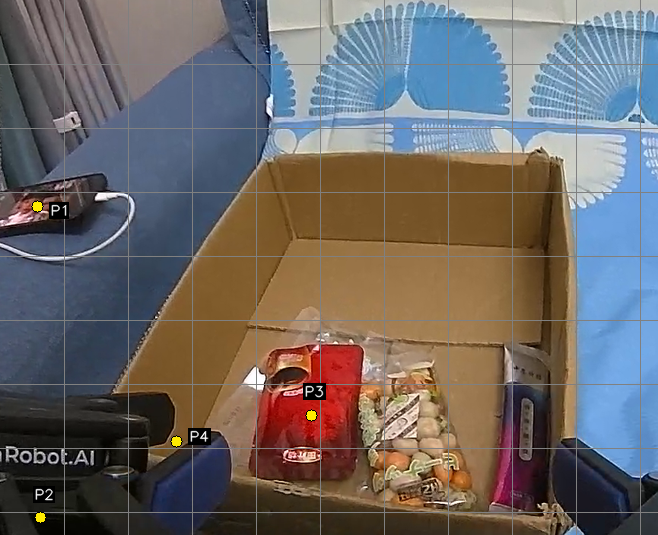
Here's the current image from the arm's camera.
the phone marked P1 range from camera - 51.1 cm
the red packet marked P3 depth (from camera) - 40.3 cm
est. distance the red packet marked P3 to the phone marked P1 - 34.2 cm
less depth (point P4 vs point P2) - Point P2
